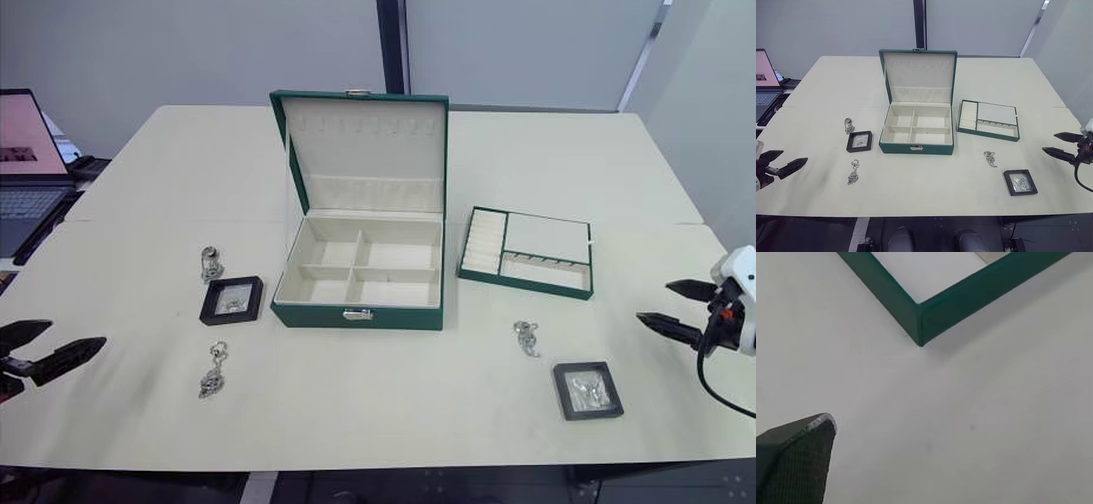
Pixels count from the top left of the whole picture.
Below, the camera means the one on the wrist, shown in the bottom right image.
Estimate the distance between the camera and the surface at (948, 326). Measure in cm.
about 18.6 centimeters
Find the distance between the surface at (924, 331) and the camera. Measure in cm.
about 17.8 centimeters
Let me know the depth of the surface at (974, 300). Measure in cm.
about 18.4 centimeters
